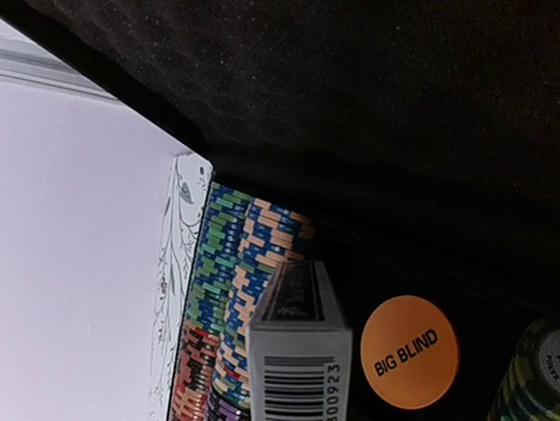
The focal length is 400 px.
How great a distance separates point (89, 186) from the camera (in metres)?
0.346

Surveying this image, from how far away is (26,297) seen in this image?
0.309m

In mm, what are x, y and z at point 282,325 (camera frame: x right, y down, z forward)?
(0, 20, 68)

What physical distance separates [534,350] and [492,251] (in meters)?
0.032

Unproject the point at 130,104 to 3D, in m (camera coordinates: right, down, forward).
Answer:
(-0.082, -0.059, 0.207)

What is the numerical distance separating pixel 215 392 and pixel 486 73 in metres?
0.193

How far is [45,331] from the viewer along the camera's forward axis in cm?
31.9

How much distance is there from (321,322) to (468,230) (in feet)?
0.212

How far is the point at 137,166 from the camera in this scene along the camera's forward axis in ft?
1.231

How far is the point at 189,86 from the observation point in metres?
0.175

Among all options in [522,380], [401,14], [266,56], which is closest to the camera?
[401,14]

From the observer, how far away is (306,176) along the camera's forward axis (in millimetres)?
167

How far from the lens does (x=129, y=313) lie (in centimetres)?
37.3

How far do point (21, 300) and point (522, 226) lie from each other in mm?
373

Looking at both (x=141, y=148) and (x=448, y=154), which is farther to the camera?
(x=141, y=148)

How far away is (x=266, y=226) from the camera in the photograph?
0.183m

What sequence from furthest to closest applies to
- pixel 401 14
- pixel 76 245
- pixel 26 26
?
pixel 76 245
pixel 26 26
pixel 401 14

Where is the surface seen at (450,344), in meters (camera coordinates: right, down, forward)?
(0.065, 0.051, 0.138)

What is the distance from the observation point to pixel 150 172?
1.261 ft

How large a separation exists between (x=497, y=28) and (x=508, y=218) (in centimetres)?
6.1

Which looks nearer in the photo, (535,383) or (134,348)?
(535,383)

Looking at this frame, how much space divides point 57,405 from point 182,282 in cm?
18.5

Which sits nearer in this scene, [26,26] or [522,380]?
[522,380]
